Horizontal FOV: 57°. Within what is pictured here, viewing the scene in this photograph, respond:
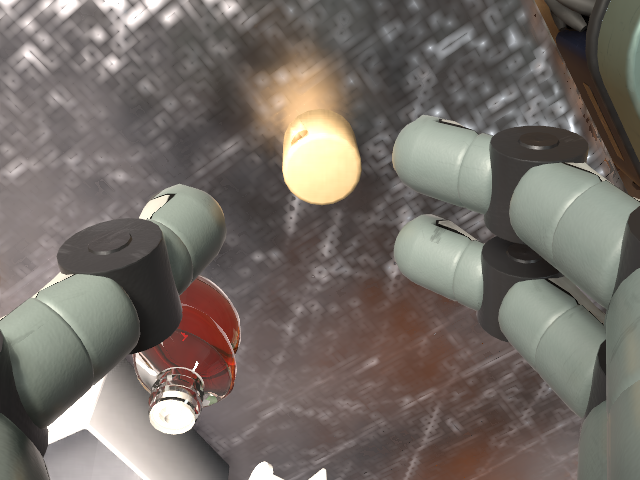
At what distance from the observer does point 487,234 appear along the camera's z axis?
0.565 feet

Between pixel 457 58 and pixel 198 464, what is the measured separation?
0.506 ft

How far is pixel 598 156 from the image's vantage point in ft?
0.530

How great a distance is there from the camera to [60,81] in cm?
14.4

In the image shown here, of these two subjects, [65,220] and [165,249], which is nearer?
[165,249]

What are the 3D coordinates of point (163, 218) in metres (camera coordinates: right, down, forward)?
(-0.030, -0.004, 0.113)

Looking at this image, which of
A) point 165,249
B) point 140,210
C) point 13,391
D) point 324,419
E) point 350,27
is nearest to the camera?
point 13,391

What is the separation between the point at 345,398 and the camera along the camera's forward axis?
8.07 inches

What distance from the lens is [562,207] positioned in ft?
0.289

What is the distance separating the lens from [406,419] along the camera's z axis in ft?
0.695

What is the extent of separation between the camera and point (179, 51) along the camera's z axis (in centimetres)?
14.2

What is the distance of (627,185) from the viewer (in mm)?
1021

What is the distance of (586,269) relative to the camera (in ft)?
0.273

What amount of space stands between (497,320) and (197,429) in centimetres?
13.3

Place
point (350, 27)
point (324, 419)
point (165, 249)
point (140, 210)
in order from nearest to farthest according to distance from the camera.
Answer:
point (165, 249) → point (350, 27) → point (140, 210) → point (324, 419)

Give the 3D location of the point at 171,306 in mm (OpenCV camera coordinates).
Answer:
(-27, 12, 109)

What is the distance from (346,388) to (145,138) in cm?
10.7

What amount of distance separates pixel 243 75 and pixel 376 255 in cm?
6.4

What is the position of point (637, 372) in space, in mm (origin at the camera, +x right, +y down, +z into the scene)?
(32, 13, 59)

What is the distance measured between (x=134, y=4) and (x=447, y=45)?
0.074 metres

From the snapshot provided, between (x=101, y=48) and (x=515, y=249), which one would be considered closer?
(x=515, y=249)

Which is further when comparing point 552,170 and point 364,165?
point 364,165

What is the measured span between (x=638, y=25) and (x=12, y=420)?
2.375ft
